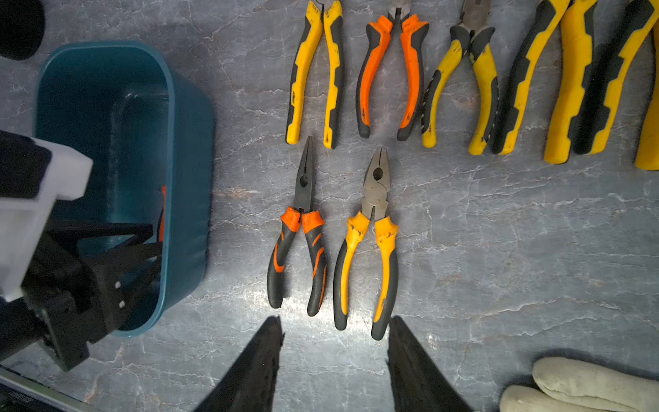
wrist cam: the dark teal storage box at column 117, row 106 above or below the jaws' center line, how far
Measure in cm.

up: 5.8

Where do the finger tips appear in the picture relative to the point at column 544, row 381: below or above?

Above.

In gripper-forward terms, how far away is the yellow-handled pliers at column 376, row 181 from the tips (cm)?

13.4

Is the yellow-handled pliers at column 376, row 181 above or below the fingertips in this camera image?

Above.

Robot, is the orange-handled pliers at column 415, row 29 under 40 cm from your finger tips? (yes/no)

Yes.

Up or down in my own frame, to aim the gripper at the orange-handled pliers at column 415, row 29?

up

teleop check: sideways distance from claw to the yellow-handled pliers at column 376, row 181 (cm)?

right: 4.0

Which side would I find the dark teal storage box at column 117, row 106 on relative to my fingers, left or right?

left

